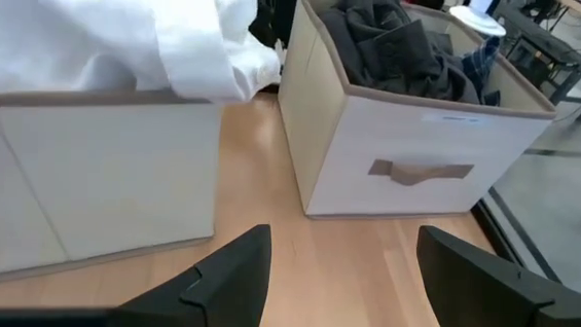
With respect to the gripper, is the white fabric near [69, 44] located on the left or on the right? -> left
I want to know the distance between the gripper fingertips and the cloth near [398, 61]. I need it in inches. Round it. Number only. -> 15
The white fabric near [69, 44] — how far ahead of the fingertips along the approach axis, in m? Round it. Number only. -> 0.16
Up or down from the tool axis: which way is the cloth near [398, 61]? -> up
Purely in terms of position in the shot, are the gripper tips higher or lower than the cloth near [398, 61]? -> lower
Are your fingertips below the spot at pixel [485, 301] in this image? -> no
